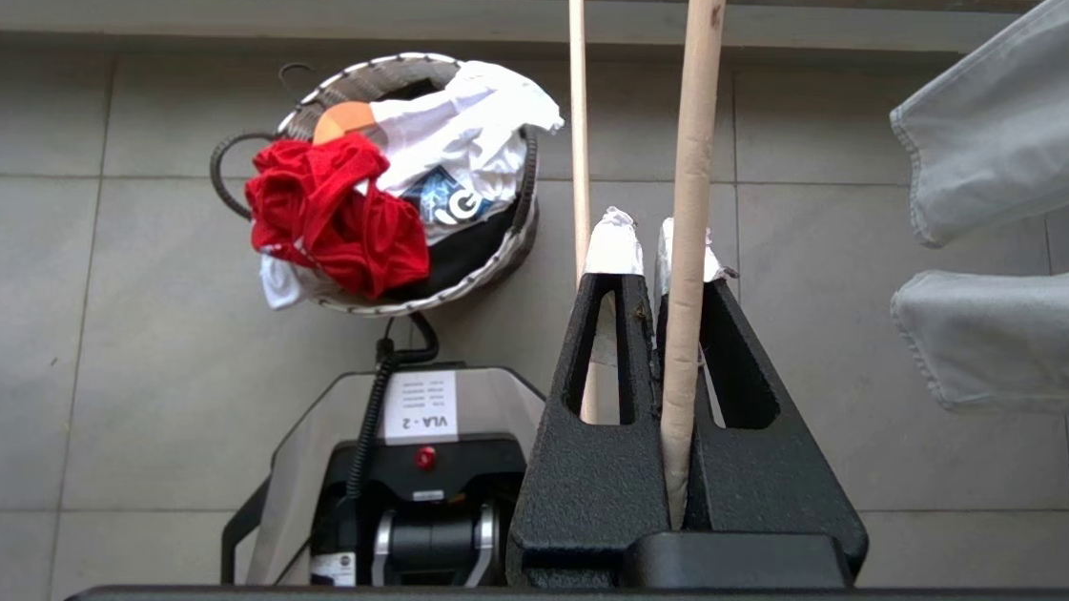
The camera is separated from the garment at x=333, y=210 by 710 mm.
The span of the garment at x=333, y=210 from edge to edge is 187 mm.
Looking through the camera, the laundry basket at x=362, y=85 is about 856 mm away.
